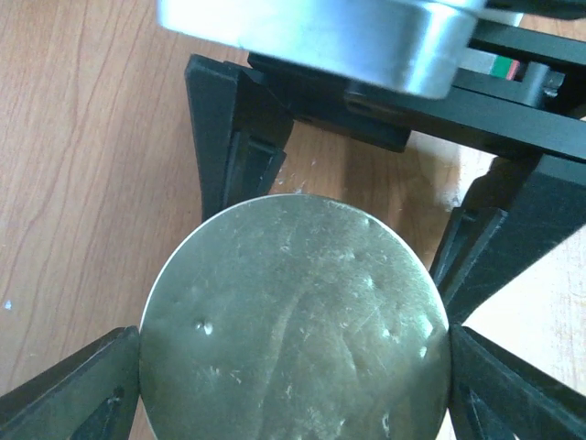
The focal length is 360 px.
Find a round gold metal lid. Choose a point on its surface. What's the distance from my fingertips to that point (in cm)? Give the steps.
Where the fingertips would meet: at (292, 351), depth ~ 9.5 cm
Round gold metal lid: at (296, 321), depth ~ 9.4 cm
Forward = object depth - fingertip depth = 9.4 - 9.5 = -0.1 cm
Right of the fingertips ~ 0.1 cm
Down from the fingertips ~ -0.8 cm
Distance = sqrt(forward**2 + right**2 + down**2) = sqrt((-0.1)**2 + 0.1**2 + (-0.8)**2) = 0.8 cm
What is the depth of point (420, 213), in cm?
16.5
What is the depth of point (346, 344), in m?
0.09
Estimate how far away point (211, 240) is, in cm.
9.9
